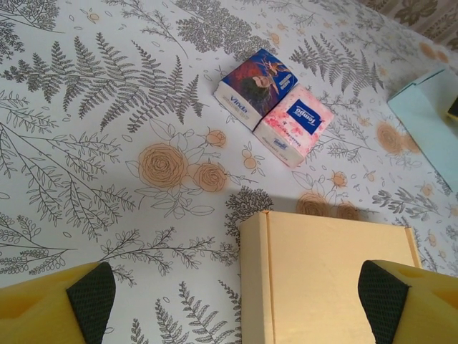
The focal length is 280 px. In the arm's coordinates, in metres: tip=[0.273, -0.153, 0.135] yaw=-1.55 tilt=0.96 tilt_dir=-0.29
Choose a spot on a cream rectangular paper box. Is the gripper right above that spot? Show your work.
Cream rectangular paper box: pixel (303, 261)
Spot straight below the gripper: (167, 290)
Error right in the image ≈ 0.086 m
Error up in the image ≈ 0.017 m
Image right, in the arm's axes = (cos(yaw), sin(yaw)) = (cos(-1.55), sin(-1.55)) = (0.021, -1.000)
Image up, in the arm's axes = (-sin(yaw), cos(yaw)) = (1.000, 0.021)
Move = error right × image right + error up × image up = 0.086 × (0.021, -1.000) + 0.017 × (1.000, 0.021) = (0.019, -0.086) m
New position = tip + move = (0.273, -0.153) + (0.019, -0.086) = (0.292, -0.239) m
Distance to move = √(0.019² + (-0.086)²) = 0.088 m
Lined up (within 0.02 m)? 0.088 ≥ 0.02, so no
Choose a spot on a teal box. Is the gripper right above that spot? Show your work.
Teal box: pixel (422, 103)
Spot straight below the gripper: (167, 290)
Error right in the image ≈ 0.296 m
Error up in the image ≈ 0.219 m
Image right, in the arm's axes = (cos(yaw), sin(yaw)) = (cos(-1.55), sin(-1.55)) = (0.021, -1.000)
Image up, in the arm's axes = (-sin(yaw), cos(yaw)) = (1.000, 0.021)
Move = error right × image right + error up × image up = 0.296 × (0.021, -1.000) + 0.219 × (1.000, 0.021) = (0.225, -0.291) m
New position = tip + move = (0.273, -0.153) + (0.225, -0.291) = (0.498, -0.444) m
Distance to move = √(0.225² + (-0.291)²) = 0.368 m
Lined up (within 0.02 m)? 0.368 ≥ 0.02, so no
